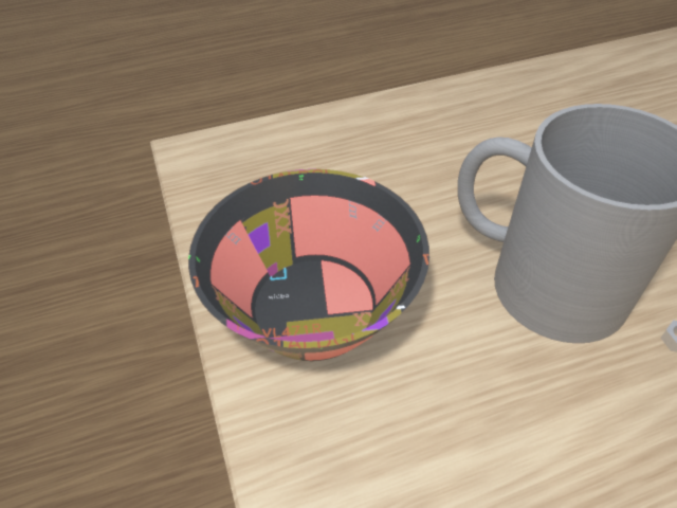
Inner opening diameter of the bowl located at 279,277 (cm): 12.1 centimetres
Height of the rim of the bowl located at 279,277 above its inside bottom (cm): 5.2 centimetres
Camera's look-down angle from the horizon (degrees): 48°
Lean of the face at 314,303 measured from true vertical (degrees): 90°
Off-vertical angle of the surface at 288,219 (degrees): 26°
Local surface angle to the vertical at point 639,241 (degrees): 0°
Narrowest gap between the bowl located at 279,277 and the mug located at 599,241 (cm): 3.7 centimetres
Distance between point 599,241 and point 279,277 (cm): 18.4 centimetres
